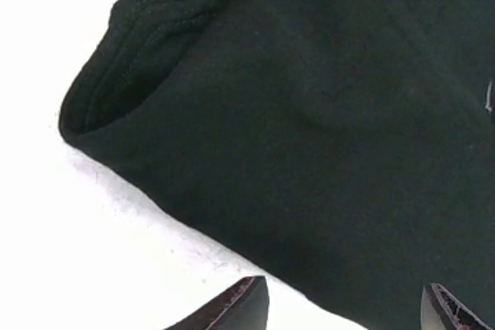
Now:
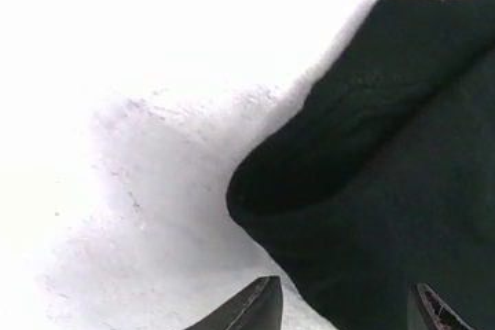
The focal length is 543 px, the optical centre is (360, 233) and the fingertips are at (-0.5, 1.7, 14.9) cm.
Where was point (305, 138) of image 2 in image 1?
[117, 58]
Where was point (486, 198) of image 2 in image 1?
[304, 87]
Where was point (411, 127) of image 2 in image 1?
[210, 30]
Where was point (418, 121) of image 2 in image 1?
[215, 24]
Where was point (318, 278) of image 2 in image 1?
[163, 182]
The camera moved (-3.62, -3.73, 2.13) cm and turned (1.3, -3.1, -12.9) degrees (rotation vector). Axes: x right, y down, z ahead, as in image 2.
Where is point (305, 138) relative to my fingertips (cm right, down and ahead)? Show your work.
Same point in image 1: (117, 58)
Lens distortion: small
With the camera's turn undone = (117, 58) rotated by (-1.3, 3.1, 12.9) degrees = (195, 30)
Shift in x = 195 - 305 = -110 px
Pixels from centre = 195 - 360 = -165 px
Depth = (focal length · move right - pixels from centre · move ahead) / shift = (543 · (-3.62) - (-165) · 2.13) / (-110) = (-1965.66 - (-351.45)) / (-110) = -1614.21 / (-110) = 14.7 cm
Right of the camera = (x - centre x) · depth / focal length = (305 - 360) · 14.7 / 543 = -1.5 cm
Down from the camera = (y - centre y) · depth / focal length = (138 - 233) · 14.7 / 543 = -2.6 cm
Offset = (right, down, depth) - fingertips = (-1.5, -2.6, 14.7) - (-0.5, 1.7, 14.9) = (-1.0, -4.3, -0.2) cm
Between the fingers? no
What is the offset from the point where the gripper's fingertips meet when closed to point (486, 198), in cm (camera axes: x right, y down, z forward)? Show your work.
Same point in image 1: (304, 87)
Lens distortion: small
With the camera's turn undone = (304, 87) rotated by (-1.3, 3.1, 12.9) degrees = (366, 95)
Shift in x = 366 - 486 = -120 px
Pixels from centre = 366 - 360 = 6 px
Depth = (focal length · move right - pixels from centre · move ahead) / shift = (543 · (-3.62) - 6 · 2.13) / (-120) = (-1965.66 - 12.78) / (-120) = -1978.44 / (-120) = 16.5 cm
Right of the camera = (x - centre x) · depth / focal length = (486 - 360) · 16.5 / 543 = 3.8 cm
Down from the camera = (y - centre y) · depth / focal length = (198 - 233) · 16.5 / 543 = -1.1 cm
Offset = (right, down, depth) - fingertips = (3.8, -1.1, 16.5) - (-0.5, 1.7, 14.9) = (4.3, -2.8, 1.6) cm
Between the fingers? no
